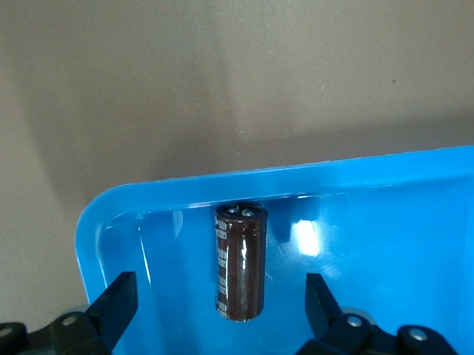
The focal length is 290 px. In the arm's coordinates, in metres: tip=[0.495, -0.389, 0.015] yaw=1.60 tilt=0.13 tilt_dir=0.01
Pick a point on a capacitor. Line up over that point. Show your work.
Capacitor: pixel (240, 262)
Where the gripper would land: (221, 289)
Error right in the image: about 0.011 m
Error up in the image: about 0.020 m
Image right, in the arm's axes = (cos(yaw), sin(yaw)) = (cos(1.60), sin(1.60)) = (-0.029, 1.000)
Image up, in the arm's axes = (-sin(yaw), cos(yaw)) = (-1.000, -0.029)
Move = error right * image right + error up * image up = 0.011 * (-0.029, 1.000) + 0.020 * (-1.000, -0.029) = (-0.020, 0.010) m
New position = tip + move = (0.495, -0.389) + (-0.020, 0.010) = (0.475, -0.379) m
Distance to move = sqrt((-0.020)^2 + 0.010^2) = 0.022 m
Lined up before the move (within 0.02 m)? 0.022 >= 0.02, so no
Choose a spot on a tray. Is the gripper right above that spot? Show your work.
Tray: pixel (415, 222)
Where the gripper would land: (221, 289)
Error right in the image: about 0.119 m
Error up in the image: about 0.032 m
Image right, in the arm's axes = (cos(yaw), sin(yaw)) = (cos(1.60), sin(1.60)) = (-0.029, 1.000)
Image up, in the arm's axes = (-sin(yaw), cos(yaw)) = (-1.000, -0.029)
Move = error right * image right + error up * image up = 0.119 * (-0.029, 1.000) + 0.032 * (-1.000, -0.029) = (-0.035, 0.118) m
New position = tip + move = (0.495, -0.389) + (-0.035, 0.118) = (0.460, -0.271) m
Distance to move = sqrt((-0.035)^2 + 0.118^2) = 0.123 m
Lined up (within 0.02 m)? 0.123 >= 0.02, so no
